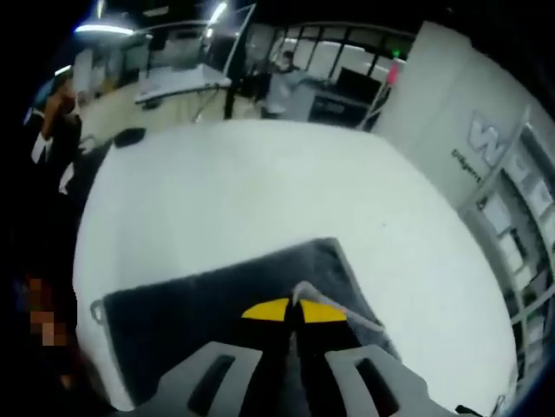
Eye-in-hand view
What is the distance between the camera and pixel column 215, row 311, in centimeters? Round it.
roughly 17 cm
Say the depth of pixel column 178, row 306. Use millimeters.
roughly 160 mm
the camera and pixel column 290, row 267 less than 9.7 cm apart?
no
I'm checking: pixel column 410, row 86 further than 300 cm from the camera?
no
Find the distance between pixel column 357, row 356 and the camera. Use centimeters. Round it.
roughly 5 cm
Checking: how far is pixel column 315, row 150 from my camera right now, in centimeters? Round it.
roughly 48 cm
